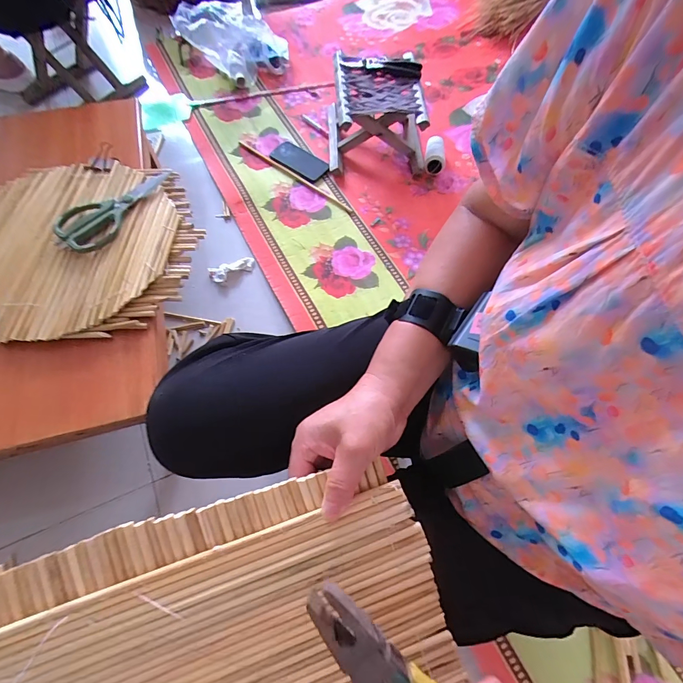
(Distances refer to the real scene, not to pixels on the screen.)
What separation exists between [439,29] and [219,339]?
4.631 feet

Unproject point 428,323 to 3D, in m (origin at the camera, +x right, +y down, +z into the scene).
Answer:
(0.077, -0.016, 0.321)

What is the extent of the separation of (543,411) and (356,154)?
922 millimetres

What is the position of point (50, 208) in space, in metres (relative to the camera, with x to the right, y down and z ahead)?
(-0.472, -0.216, 0.595)

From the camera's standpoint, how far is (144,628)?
0.254 m

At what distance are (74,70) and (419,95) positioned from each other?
102.2 cm

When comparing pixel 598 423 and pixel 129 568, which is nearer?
pixel 598 423

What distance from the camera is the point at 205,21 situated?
96.5cm

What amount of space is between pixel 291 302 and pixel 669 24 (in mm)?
697

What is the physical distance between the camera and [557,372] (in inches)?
9.02

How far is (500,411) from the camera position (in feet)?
0.926

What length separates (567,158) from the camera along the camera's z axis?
0.701 ft

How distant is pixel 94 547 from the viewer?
259 millimetres

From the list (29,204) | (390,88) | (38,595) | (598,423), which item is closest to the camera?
(598,423)

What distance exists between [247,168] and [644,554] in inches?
41.23

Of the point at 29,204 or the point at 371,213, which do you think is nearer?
the point at 29,204

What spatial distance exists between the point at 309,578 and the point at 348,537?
0.132 feet

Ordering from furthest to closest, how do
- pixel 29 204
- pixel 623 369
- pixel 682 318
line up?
pixel 29 204, pixel 623 369, pixel 682 318

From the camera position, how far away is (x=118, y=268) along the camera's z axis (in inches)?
21.91

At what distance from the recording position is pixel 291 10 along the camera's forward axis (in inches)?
47.50

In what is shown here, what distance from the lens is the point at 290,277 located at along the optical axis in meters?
0.837

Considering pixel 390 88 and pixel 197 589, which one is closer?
pixel 197 589

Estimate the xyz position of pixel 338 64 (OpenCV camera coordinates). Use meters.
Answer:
(-0.008, -0.682, 0.901)
